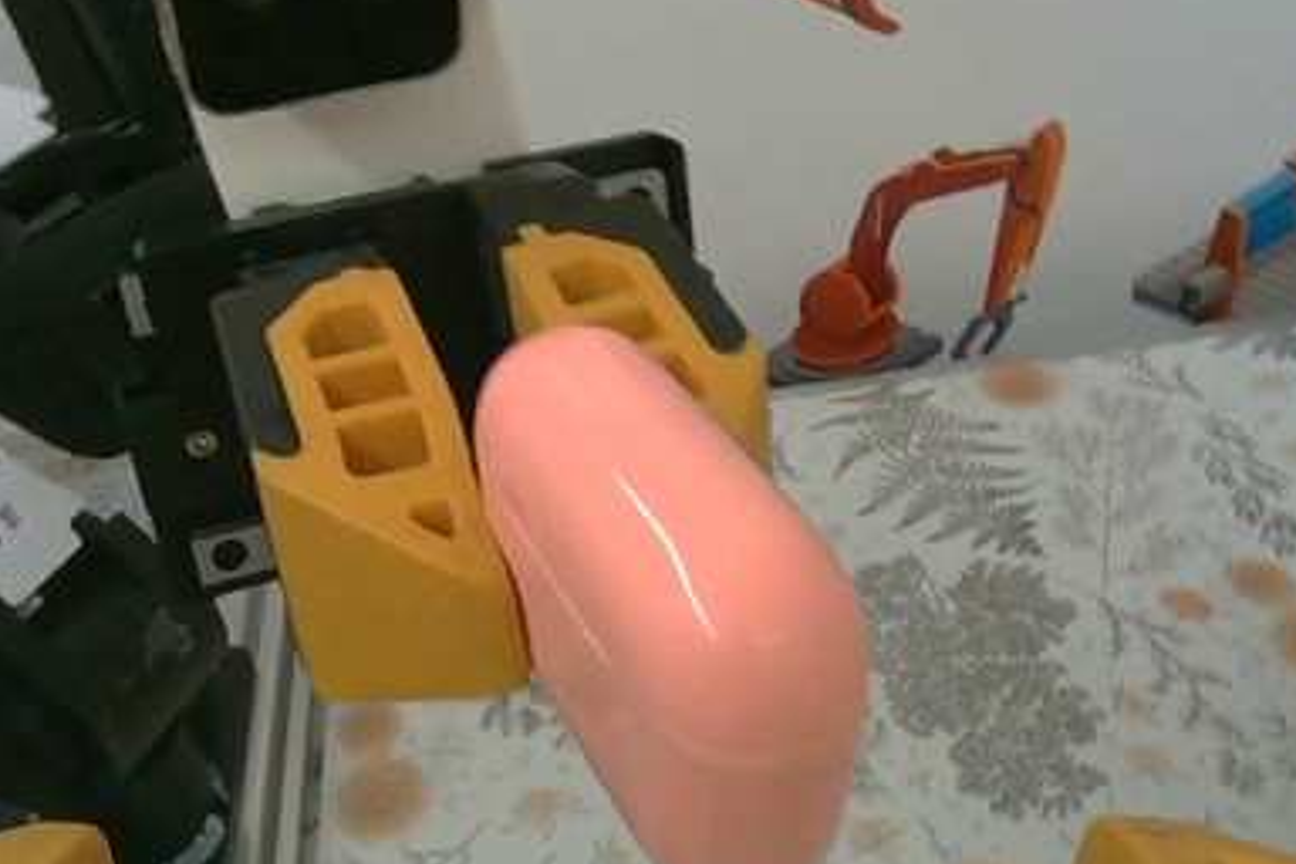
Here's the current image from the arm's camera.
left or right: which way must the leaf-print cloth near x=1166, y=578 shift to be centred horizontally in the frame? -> left
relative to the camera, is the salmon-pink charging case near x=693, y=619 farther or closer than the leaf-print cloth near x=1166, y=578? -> closer
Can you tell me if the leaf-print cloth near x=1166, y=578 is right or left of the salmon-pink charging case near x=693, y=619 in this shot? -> right
